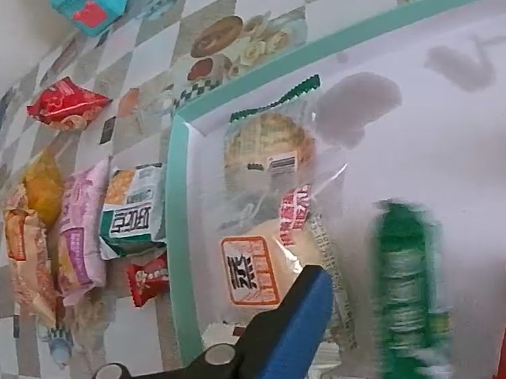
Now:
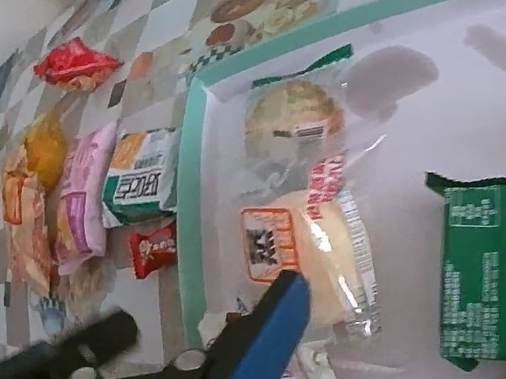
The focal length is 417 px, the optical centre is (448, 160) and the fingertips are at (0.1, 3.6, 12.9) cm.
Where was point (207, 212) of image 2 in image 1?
[194, 242]
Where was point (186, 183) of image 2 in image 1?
[174, 216]
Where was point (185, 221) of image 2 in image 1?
[175, 251]
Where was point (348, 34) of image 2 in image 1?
[316, 64]
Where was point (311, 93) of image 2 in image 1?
[283, 125]
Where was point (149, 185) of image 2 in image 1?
[141, 218]
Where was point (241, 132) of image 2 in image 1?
[221, 166]
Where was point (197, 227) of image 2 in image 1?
[186, 256]
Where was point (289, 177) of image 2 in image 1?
[262, 208]
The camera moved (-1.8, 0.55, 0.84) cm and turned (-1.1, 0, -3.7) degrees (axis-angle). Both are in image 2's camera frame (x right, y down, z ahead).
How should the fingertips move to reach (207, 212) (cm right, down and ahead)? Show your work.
In image 1: (194, 242)
Lens distortion: too large to triangulate
Depth by eye ≈ 19.8 cm
Right of the camera ≈ -13.0 cm
Down from the camera ≈ 2.8 cm
From the fingertips = (right, down, depth) - fingertips = (-13.0, 2.8, 19.8) - (0.1, 3.6, 12.9) = (-13.1, -0.8, 6.9) cm
Between the fingers? no
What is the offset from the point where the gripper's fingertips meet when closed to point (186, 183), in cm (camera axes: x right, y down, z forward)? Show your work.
In image 1: (174, 216)
Lens distortion: too large to triangulate
Depth by eye ≈ 18.8 cm
Right of the camera ≈ -13.8 cm
Down from the camera ≈ 1.2 cm
From the fingertips = (right, down, depth) - fingertips = (-13.8, 1.2, 18.8) - (0.1, 3.6, 12.9) = (-13.9, -2.4, 5.9) cm
Between the fingers? no
